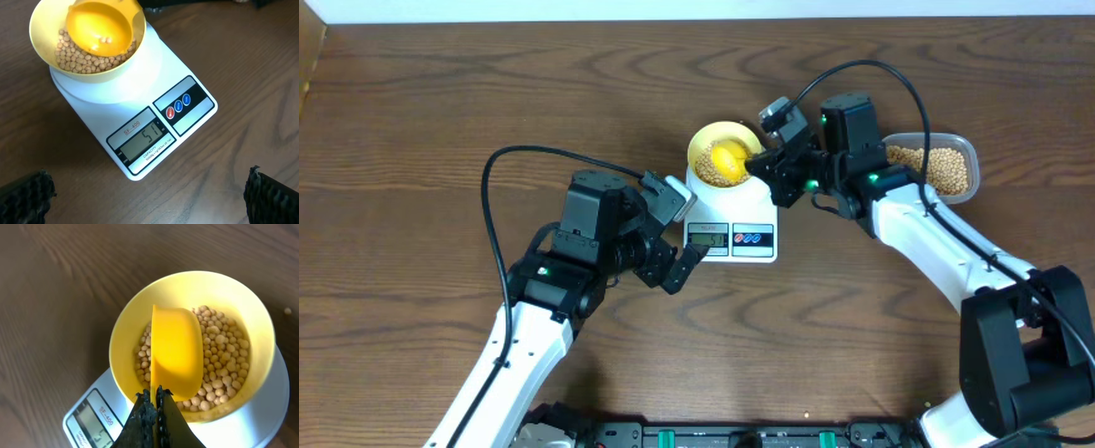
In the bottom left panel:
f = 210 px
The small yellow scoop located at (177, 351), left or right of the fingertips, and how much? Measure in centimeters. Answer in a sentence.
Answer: The lateral move that lines the hand up with the small yellow scoop located at (177, 351) is 1.5 cm right.
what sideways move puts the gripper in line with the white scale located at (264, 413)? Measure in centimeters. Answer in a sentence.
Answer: Measured sideways from the fingers, the position of the white scale located at (264, 413) is 8.8 cm right.
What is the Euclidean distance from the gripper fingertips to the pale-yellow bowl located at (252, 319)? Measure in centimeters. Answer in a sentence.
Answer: Distance from the claw tips to the pale-yellow bowl located at (252, 319) is estimated at 10.5 cm.
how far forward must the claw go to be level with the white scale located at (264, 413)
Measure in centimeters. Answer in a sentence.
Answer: Moving straight along its axis, the tool tip reaches the level of the white scale located at (264, 413) after 4.5 cm.
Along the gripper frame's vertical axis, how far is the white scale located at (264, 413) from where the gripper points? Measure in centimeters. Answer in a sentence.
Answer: The TCP, moving up or down in the tool frame to center on the white scale located at (264, 413), needs to go 4.6 cm down.
